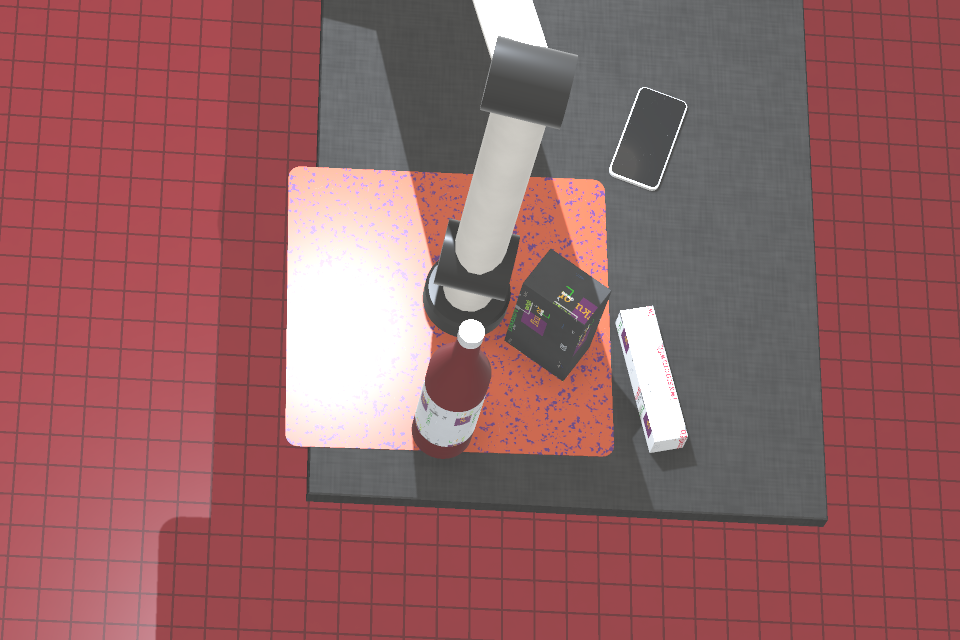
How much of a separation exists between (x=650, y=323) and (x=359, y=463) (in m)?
0.41

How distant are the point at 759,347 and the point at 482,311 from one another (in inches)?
14.31

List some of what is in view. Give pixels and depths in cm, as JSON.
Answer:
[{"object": "phone", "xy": [648, 139], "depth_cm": 392.7}]

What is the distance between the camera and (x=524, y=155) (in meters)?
3.37

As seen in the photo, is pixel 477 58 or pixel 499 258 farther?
pixel 477 58

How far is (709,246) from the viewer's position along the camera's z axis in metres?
3.88

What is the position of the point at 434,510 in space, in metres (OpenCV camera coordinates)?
(-0.071, 0.296, 4.666)

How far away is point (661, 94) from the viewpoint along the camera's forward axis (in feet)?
12.99

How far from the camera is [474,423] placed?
3648mm

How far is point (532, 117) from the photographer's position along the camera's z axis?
3248mm

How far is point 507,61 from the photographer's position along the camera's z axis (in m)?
3.23

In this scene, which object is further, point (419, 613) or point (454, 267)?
point (419, 613)

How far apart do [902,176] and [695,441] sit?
138.6 centimetres

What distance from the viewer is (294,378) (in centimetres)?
373.1

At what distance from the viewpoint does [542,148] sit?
153.99 inches

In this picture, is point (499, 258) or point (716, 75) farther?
point (716, 75)

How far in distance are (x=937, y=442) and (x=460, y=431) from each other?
55.58 inches

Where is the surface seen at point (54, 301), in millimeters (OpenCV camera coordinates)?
(-671, -29, 4731)
